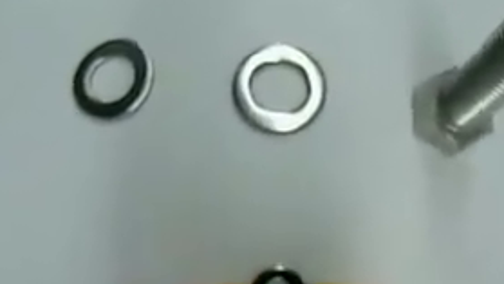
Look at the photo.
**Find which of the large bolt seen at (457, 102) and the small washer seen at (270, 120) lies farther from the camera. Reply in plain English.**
Between the large bolt seen at (457, 102) and the small washer seen at (270, 120), the more distant from the lens is the small washer.

